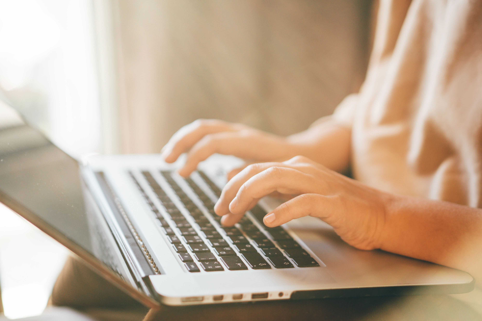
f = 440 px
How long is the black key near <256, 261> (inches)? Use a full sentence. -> At its longest, the black key near <256, 261> measures roughly 1.0 inches.
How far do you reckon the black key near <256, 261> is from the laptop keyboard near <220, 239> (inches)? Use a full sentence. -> Taking depth into account, the black key near <256, 261> and the laptop keyboard near <220, 239> are 1.9 inches apart.
